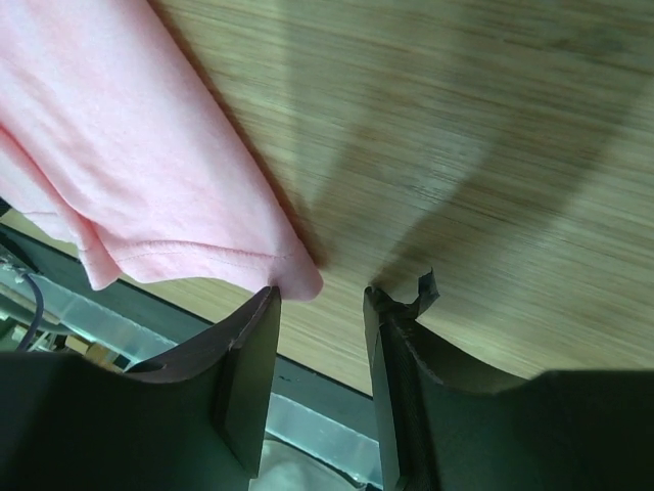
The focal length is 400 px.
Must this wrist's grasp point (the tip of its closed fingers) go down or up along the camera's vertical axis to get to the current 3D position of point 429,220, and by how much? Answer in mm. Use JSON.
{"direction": "up", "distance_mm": 24}

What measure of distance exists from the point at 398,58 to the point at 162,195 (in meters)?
0.10

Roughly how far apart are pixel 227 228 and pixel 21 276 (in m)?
0.49

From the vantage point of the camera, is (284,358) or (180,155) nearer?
(180,155)

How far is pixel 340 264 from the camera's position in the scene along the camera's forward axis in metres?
0.14

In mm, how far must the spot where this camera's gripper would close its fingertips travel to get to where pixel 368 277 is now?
20

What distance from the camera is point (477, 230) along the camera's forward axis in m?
0.10

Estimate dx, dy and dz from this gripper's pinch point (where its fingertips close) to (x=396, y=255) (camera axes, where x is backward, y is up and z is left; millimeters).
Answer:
(27, 15, -24)

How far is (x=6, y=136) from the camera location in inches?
5.87

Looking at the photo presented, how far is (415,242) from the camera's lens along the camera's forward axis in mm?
114

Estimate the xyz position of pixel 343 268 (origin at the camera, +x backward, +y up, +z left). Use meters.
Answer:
(-0.144, -0.008, -0.005)

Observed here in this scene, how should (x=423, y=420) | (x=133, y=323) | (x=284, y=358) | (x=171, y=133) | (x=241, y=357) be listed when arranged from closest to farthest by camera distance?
(x=423, y=420), (x=241, y=357), (x=171, y=133), (x=284, y=358), (x=133, y=323)

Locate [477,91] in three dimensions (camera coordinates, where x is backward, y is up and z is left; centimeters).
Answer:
(-7.1, 2.7, -2.7)

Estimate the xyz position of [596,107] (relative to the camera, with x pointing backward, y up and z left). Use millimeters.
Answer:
(-64, 22, -44)

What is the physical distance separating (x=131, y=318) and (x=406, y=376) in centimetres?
41.1

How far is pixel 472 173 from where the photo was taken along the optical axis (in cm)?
8.6

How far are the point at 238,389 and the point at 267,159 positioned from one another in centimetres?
6.2

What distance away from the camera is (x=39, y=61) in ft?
0.36

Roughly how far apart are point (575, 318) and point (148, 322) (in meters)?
0.38

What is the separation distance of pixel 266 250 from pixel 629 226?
0.10 m

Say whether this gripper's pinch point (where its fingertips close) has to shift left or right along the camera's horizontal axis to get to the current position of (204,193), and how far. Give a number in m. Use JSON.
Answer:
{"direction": "left", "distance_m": 0.037}

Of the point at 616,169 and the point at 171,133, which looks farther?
the point at 171,133

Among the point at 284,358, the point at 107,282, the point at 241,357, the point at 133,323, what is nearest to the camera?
the point at 241,357

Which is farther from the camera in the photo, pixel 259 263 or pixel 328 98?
pixel 259 263

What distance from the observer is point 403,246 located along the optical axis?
0.12 metres

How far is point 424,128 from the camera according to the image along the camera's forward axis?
0.269 feet

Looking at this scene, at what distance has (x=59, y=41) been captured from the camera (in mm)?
99
